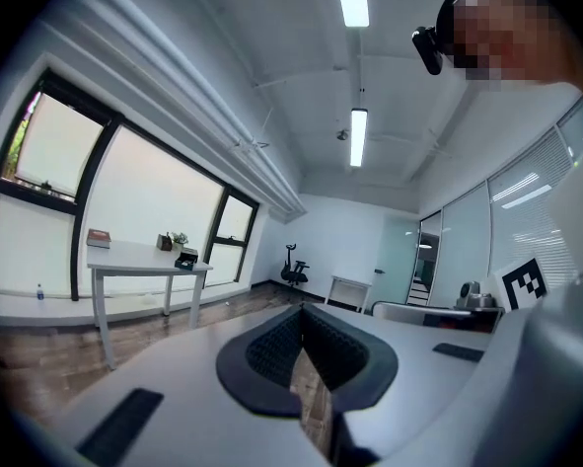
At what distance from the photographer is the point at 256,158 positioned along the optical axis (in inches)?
69.29

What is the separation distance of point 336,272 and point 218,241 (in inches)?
98.89

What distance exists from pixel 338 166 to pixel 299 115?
168.2 centimetres

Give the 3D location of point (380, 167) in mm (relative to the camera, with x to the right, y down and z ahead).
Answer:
(2121, -1600, 3066)

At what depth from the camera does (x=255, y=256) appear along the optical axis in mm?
2880

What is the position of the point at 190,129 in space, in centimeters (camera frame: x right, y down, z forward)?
(-103.8, -105.1, 118.3)

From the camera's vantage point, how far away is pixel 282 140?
260.0 centimetres

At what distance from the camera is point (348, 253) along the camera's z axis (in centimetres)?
320.3

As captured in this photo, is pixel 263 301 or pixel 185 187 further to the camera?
pixel 263 301

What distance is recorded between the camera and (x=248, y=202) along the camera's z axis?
273.8cm

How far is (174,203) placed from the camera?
5.050 feet

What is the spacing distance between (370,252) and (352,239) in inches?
19.36

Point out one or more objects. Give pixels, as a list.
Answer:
- table [145, 269]

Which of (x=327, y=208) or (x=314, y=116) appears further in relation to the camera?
(x=327, y=208)

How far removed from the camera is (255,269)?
294.5 cm

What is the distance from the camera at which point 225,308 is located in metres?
1.915

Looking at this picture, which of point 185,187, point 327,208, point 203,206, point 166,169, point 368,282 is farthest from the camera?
point 327,208

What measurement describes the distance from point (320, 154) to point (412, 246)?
297.8cm
